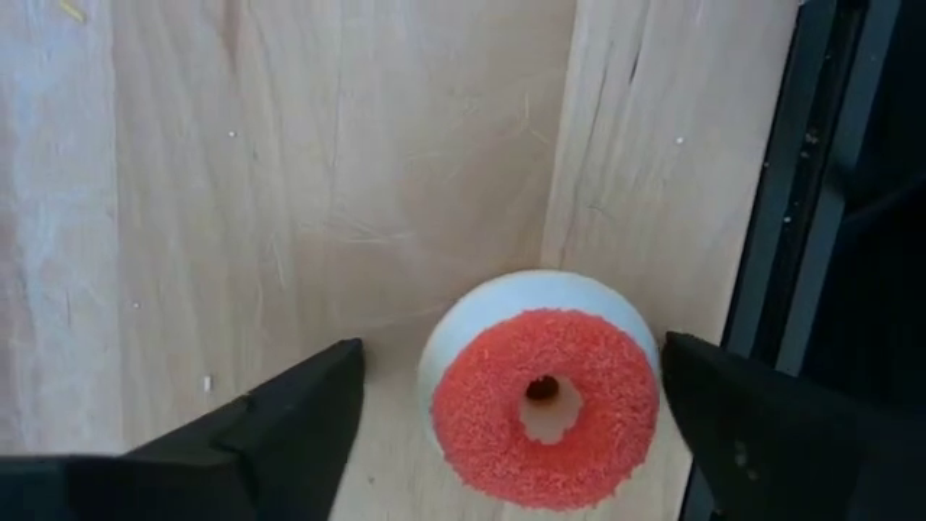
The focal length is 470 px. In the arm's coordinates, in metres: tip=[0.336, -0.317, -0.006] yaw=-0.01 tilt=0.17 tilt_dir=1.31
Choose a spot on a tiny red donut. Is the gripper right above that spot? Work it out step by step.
Tiny red donut: at (557, 476)
Where the gripper would land: (510, 346)
Offset right in the image ≈ 0.007 m
Offset up in the image ≈ -0.020 m
Image right, in the arm's axes = (cos(yaw), sin(yaw)) = (cos(-0.01), sin(-0.01)) = (1.000, -0.010)
Image up, in the arm's axes = (-sin(yaw), cos(yaw)) = (0.010, 1.000)
Move = offset right * image right + offset up * image up = 0.007 * (1.000, -0.010) + (-0.020) * (0.010, 1.000) = (0.007, -0.020) m
Target = tip + move = (0.336, -0.317) + (0.007, -0.020) = (0.343, -0.337) m
Distance to move = sqrt(0.007^2 + (-0.020)^2) = 0.021 m
Lined up (within 0.02 m)? 0.021 >= 0.02, so no
